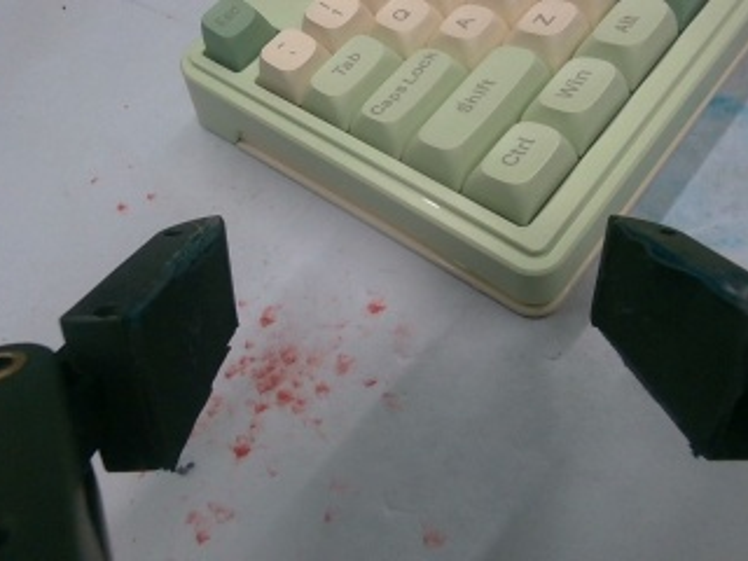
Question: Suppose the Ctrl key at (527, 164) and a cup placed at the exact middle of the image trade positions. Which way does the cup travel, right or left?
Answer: right

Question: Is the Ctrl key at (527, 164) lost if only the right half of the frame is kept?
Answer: no

